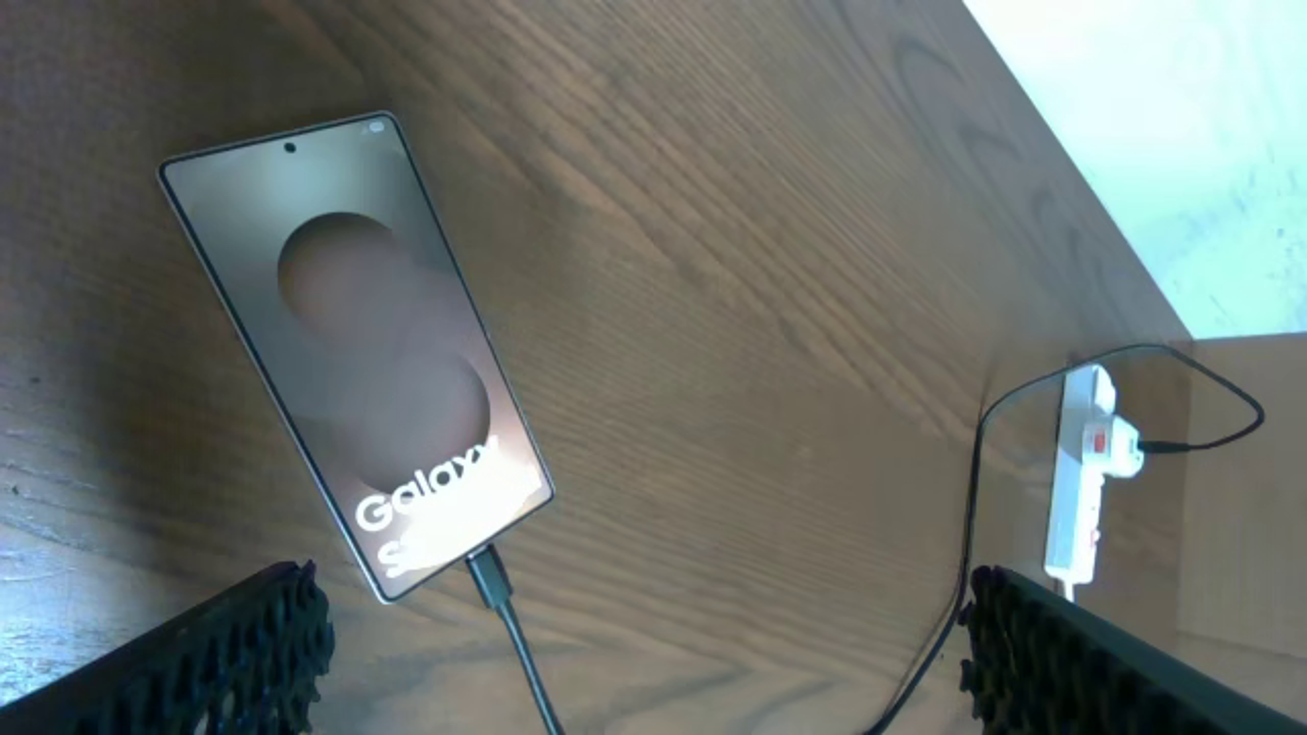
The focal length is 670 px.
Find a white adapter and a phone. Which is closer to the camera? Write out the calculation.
White adapter: at (1099, 452), depth ≈ 59.7 cm
Phone: at (301, 205), depth ≈ 22.0 cm
Depths: 22.0 < 59.7
Closer to the camera: phone
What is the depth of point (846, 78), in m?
0.438
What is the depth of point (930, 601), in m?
0.482
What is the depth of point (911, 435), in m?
0.473
